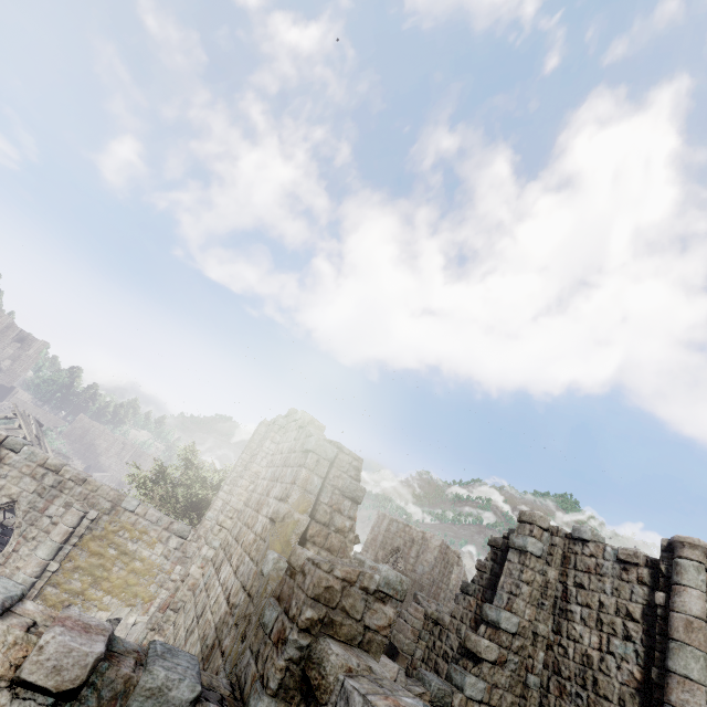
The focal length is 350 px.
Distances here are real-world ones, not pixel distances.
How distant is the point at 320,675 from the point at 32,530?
16.5m

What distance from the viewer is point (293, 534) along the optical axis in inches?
328

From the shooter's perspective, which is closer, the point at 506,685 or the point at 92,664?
the point at 92,664

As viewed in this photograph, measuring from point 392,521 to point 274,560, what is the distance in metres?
25.5

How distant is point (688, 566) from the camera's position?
8719 mm

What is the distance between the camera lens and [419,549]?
27.2m

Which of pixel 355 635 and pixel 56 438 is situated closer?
pixel 355 635

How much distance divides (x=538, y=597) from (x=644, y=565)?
3315 mm

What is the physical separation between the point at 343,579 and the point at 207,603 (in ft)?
22.7

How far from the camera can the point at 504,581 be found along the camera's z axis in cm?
1177

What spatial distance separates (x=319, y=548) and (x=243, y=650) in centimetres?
338

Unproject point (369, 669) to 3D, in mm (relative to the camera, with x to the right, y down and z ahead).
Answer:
(177, 3499, 3908)

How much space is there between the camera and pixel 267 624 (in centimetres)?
492

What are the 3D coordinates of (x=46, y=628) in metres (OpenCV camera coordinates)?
(-3.31, 2.97, 3.82)

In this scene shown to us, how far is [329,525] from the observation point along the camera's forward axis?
934 cm

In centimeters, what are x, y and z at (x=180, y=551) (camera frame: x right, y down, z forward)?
(-779, 894, 1594)

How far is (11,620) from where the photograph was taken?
143 inches

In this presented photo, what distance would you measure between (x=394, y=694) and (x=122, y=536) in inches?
642

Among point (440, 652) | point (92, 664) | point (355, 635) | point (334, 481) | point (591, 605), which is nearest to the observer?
point (92, 664)

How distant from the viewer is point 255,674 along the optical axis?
447 cm

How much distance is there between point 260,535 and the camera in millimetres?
8945

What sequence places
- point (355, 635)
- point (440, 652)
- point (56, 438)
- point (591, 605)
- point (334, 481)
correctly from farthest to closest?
1. point (56, 438)
2. point (440, 652)
3. point (591, 605)
4. point (334, 481)
5. point (355, 635)

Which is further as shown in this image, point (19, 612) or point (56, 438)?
point (56, 438)
